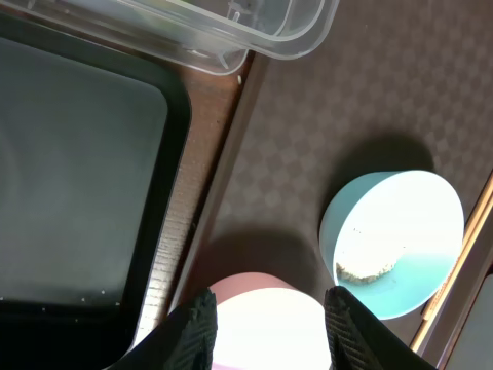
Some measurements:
The black tray @ <3, 333> — how much sideways and how much up or down to line up? In mm, please. -> Left by 166 mm and down by 103 mm
what's the side-to-side gap from the fingers to the light blue bowl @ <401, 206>
In mm, please. -> Right by 114 mm
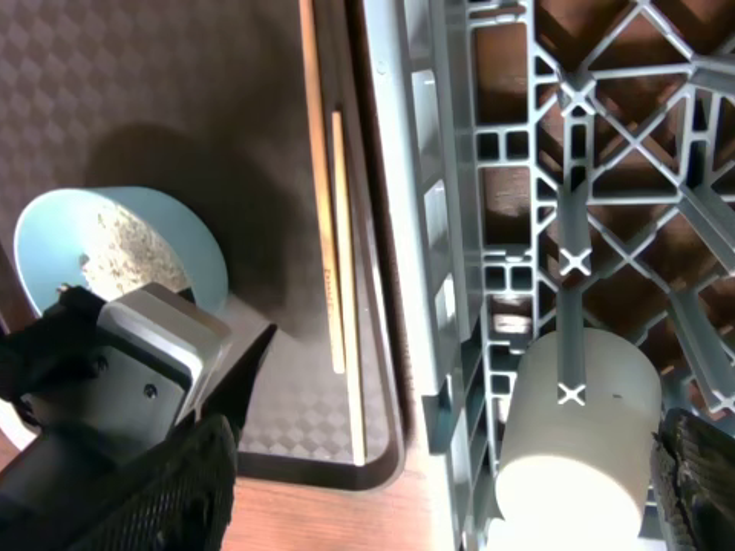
what's the side-to-side gap from the fingers to the light blue bowl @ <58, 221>
In mm, please. -> Left by 226 mm
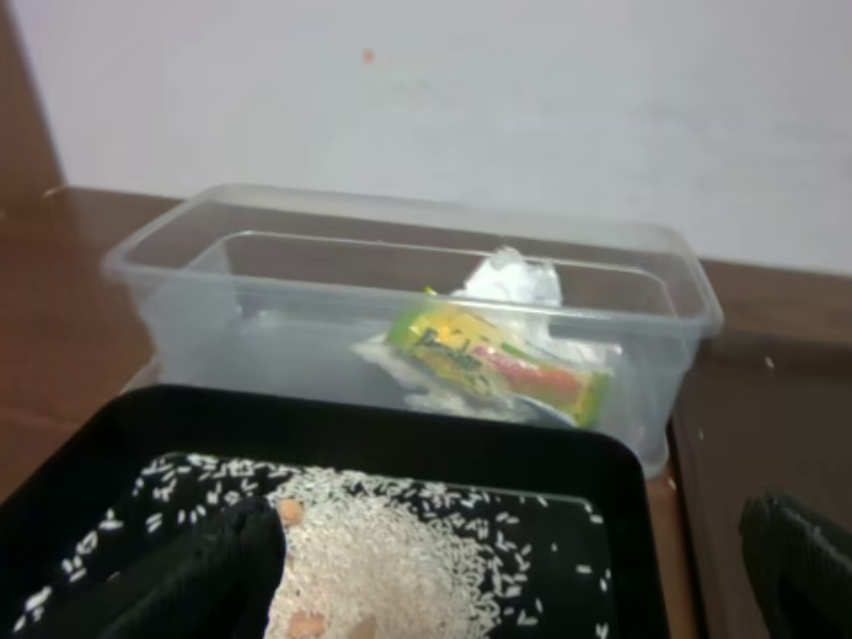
what's the side-to-side gap from the fingers to the black tray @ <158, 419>
In mm, please. -> Left by 188 mm
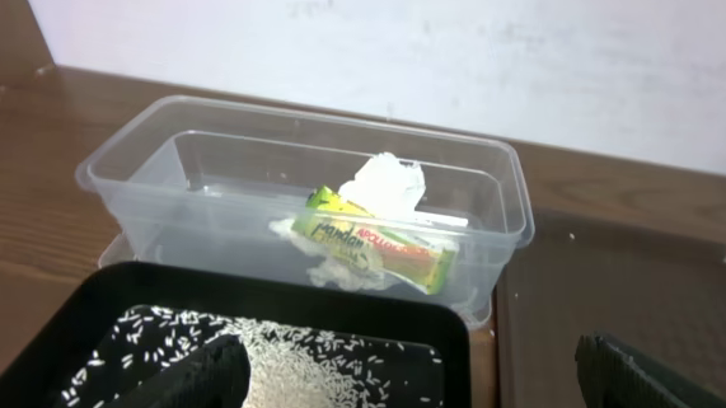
what's the side-to-side gap from the fingers to the black tray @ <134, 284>
In mm, please. -> Left by 208 mm
